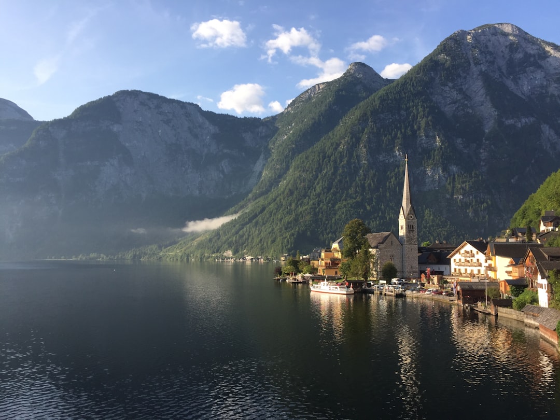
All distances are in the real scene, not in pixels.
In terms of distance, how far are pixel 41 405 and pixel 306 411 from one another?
87.2 feet

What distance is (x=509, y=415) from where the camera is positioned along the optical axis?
3928 cm

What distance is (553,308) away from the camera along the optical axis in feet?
221

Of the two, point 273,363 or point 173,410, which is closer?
point 173,410

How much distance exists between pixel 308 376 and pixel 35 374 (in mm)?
33188

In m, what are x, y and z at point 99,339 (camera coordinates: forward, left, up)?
(69.94, 29.23, -20.92)

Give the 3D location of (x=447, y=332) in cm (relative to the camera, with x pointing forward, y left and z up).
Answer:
(7175, -2775, -2026)

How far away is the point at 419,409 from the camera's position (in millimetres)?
40875

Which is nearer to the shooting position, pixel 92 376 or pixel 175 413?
pixel 175 413

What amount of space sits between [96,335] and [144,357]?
18357mm

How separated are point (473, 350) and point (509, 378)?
11.9 m

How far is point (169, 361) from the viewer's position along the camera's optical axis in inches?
2256

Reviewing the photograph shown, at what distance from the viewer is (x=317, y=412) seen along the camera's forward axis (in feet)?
133

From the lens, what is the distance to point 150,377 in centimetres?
5091

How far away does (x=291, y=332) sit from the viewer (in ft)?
242

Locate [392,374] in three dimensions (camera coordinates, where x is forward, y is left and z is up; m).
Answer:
(50.75, -13.24, -19.26)

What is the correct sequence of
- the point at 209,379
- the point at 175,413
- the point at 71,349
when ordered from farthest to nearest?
the point at 71,349 > the point at 209,379 > the point at 175,413

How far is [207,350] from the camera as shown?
2463 inches

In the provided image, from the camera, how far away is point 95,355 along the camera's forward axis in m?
60.2

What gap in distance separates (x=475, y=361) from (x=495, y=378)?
6.41 meters

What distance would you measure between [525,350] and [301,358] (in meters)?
30.2

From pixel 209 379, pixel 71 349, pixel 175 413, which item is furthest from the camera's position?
pixel 71 349
